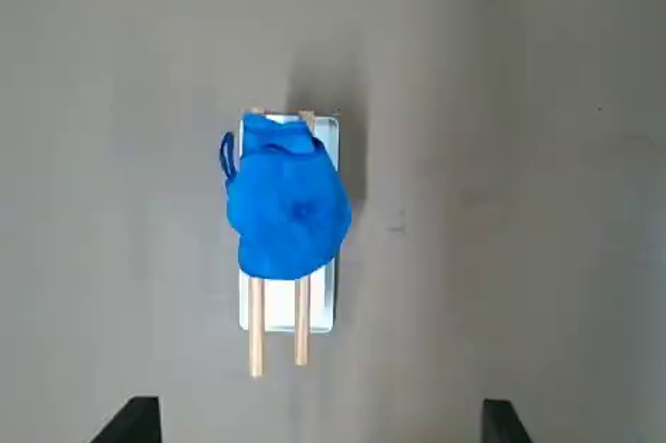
offset from gripper axis to the rag at (288,208)	51 mm to the left; 30 mm up
depth of the rag at (288,208)	455 mm
